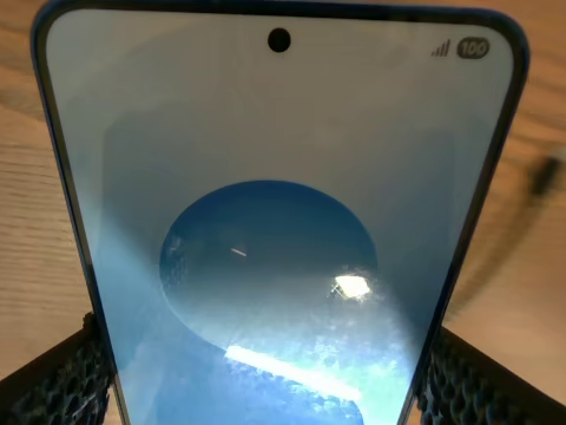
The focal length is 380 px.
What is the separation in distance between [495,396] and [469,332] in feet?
0.725

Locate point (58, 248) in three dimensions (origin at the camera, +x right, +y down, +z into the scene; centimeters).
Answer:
(-10.4, 1.7, 17.2)

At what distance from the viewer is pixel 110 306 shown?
2.98 inches

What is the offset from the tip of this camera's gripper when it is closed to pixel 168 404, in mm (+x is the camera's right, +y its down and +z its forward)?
(-23, 12, -5)

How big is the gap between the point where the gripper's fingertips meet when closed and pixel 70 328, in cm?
14.3

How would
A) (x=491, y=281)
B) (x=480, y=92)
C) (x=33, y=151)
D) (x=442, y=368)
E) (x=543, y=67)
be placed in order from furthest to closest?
(x=491, y=281) → (x=543, y=67) → (x=33, y=151) → (x=442, y=368) → (x=480, y=92)

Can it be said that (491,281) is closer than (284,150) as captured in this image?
No

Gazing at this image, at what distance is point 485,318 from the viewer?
0.259 metres

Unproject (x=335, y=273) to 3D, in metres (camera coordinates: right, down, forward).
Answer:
(0.010, 0.011, 0.073)

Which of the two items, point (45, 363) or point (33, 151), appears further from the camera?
point (33, 151)

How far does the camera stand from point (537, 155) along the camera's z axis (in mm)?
215

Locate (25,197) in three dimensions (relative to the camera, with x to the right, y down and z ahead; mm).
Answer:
(-111, -6, 160)

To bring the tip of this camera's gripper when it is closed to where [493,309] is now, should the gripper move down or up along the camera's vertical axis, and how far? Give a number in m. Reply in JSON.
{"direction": "down", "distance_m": 0.030}

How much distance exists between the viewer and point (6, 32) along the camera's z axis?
136mm

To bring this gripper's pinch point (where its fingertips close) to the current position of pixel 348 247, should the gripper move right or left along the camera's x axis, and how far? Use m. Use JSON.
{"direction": "right", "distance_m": 0.017}

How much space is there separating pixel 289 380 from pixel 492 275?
0.671ft

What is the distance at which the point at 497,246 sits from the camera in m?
0.235

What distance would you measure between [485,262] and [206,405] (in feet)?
0.675

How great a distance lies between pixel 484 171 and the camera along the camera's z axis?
0.211ft

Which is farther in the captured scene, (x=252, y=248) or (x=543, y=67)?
(x=543, y=67)

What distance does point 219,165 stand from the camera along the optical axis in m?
0.063

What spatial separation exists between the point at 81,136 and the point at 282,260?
40 millimetres

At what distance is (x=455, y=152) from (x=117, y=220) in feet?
0.192

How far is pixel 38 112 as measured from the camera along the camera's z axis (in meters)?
0.149

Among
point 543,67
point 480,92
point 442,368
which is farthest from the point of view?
point 543,67

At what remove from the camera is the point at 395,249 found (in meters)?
0.071

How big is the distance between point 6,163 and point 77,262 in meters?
0.053
